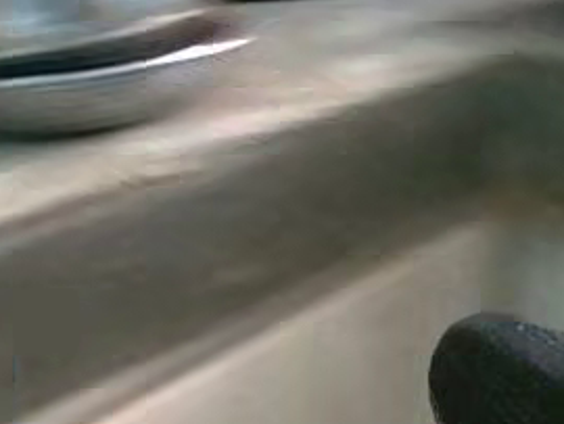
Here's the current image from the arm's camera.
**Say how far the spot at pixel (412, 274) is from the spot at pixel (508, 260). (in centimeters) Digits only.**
8.6

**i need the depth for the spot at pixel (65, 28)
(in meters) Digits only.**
0.315

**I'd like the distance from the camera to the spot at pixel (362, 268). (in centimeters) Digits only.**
40.0

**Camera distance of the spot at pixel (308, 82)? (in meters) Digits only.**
0.387

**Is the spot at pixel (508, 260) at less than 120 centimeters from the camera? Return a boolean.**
true

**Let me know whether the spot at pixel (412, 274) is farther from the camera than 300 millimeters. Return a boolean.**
true

